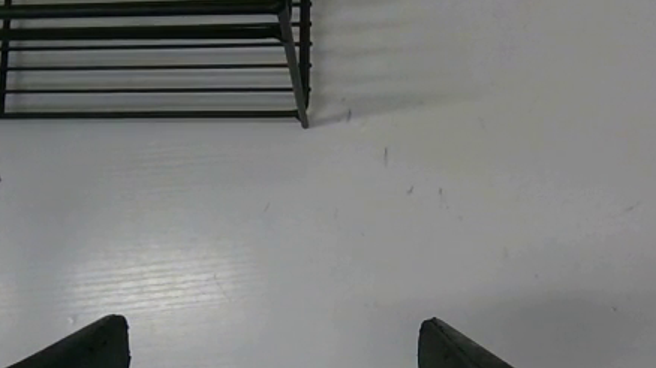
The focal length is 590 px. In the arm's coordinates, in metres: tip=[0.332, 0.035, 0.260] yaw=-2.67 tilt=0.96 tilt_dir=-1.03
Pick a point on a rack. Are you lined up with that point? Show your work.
Rack: at (178, 50)
Where the gripper would land, going straight down: (322, 316)
Gap right in the image ~ -0.100 m
Gap up in the image ~ 0.183 m
Image right, in the arm's axes = (cos(yaw), sin(yaw)) = (cos(-2.67), sin(-2.67)) = (-0.891, -0.454)
Image up, in the arm's axes = (-sin(yaw), cos(yaw)) = (0.454, -0.891)
Move = gap right * image right + gap up * image up = -0.100 * (-0.891, -0.454) + 0.183 * (0.454, -0.891) = (0.172, -0.118) m
New position = tip + move = (0.332, 0.035) + (0.172, -0.118) = (0.504, -0.083) m
Length of the move = sqrt(0.172**2 + (-0.118)**2) = 0.209 m
Lined up (within 0.02 m)? 0.209 >= 0.02, so no
